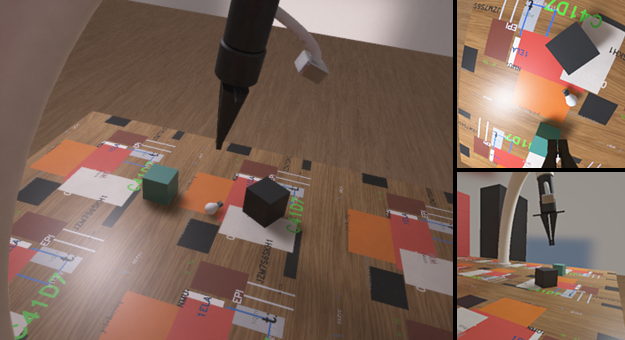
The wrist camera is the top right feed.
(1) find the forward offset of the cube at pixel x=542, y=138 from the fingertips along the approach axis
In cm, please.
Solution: roughly 9.7 cm
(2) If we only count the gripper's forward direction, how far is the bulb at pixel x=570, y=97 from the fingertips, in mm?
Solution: roughly 114 mm
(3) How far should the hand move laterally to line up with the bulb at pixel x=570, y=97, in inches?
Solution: right 1.1 in
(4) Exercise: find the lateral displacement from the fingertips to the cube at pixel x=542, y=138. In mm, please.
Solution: left 22 mm
